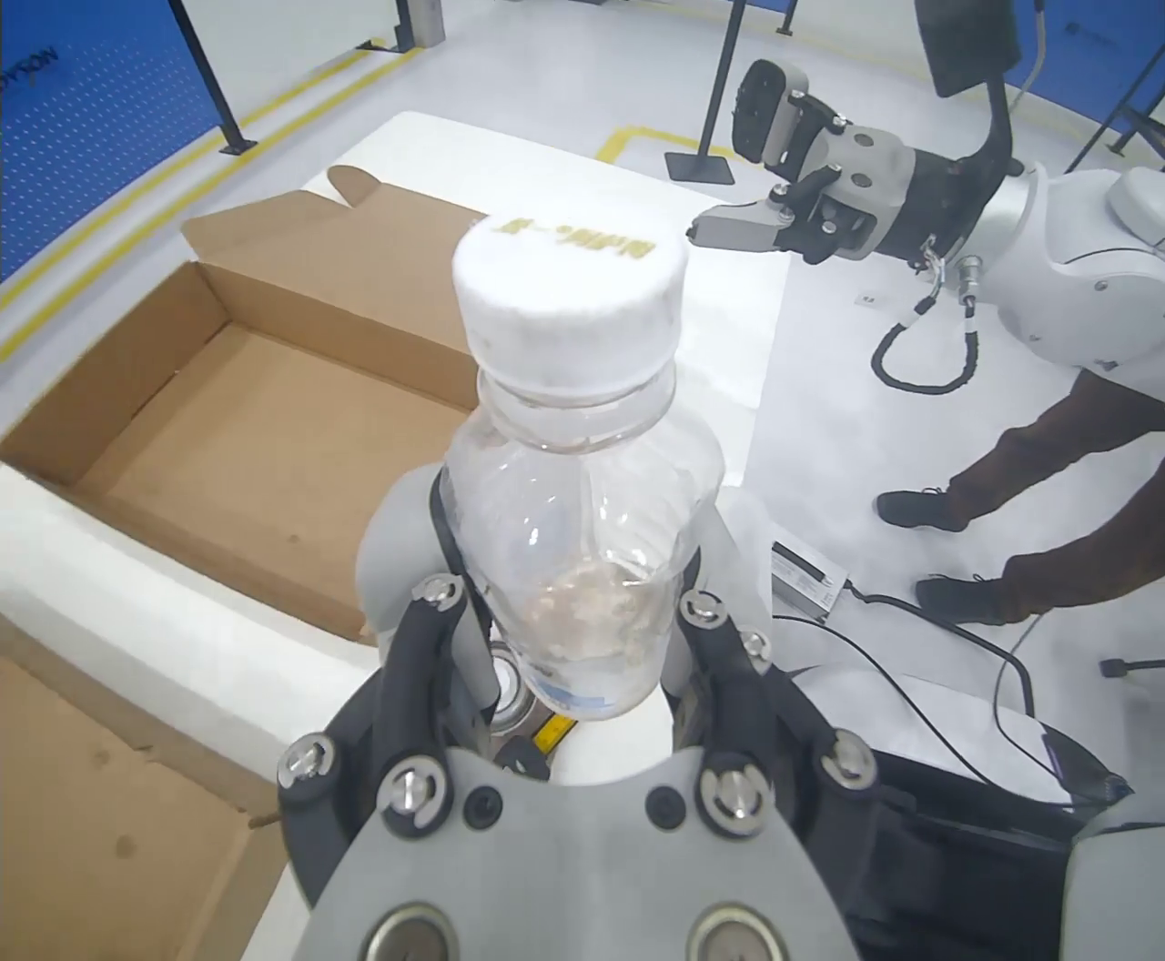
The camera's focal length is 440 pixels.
**open gripper how much for the white cap at x=568, y=311?**
Probably around 0.035 m.

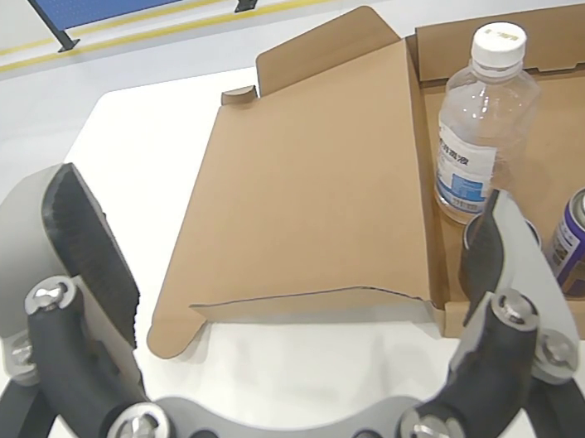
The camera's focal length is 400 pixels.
**open gripper how much for the bottle at x=490, y=102?**
Probably around 0.059 m.

